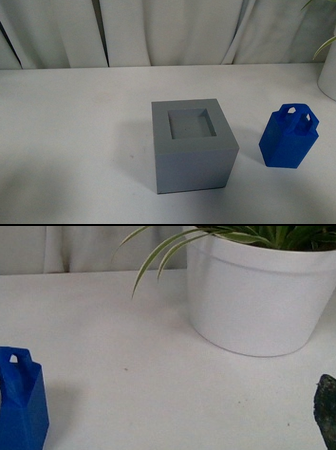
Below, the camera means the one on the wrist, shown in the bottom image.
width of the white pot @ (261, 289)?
14.1 cm
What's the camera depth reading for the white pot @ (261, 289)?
34.7 cm
